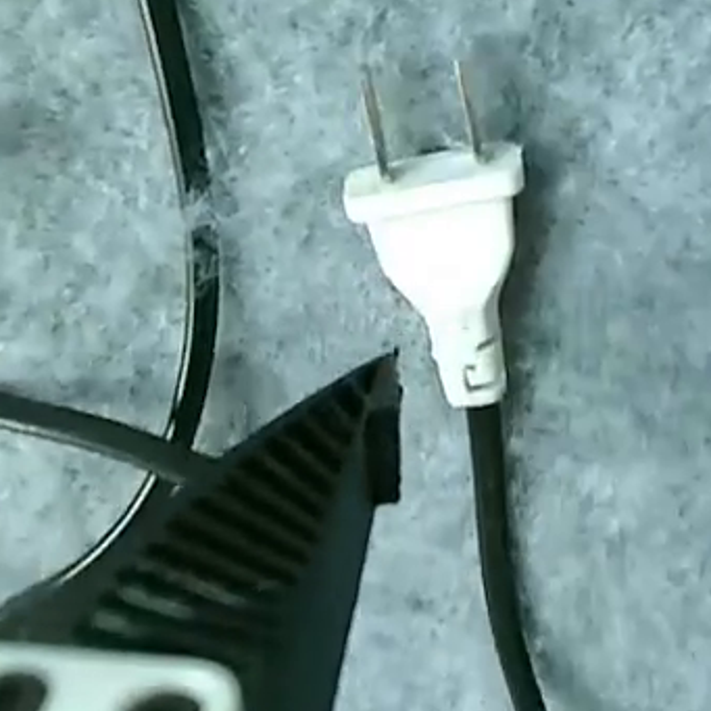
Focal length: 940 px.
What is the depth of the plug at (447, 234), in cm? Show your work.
Real size: about 1.9 cm
Edges: (368, 228), (513, 240)
Size in the image = sqrt((513 - 368)^2 + (240 - 228)^2) = 145 px
Distance from the camera = focal length * real size / size in the image = 940 * 1.9 / 145 = 12.3 cm
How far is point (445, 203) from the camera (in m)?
0.120
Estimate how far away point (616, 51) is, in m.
0.116
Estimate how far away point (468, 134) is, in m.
0.122
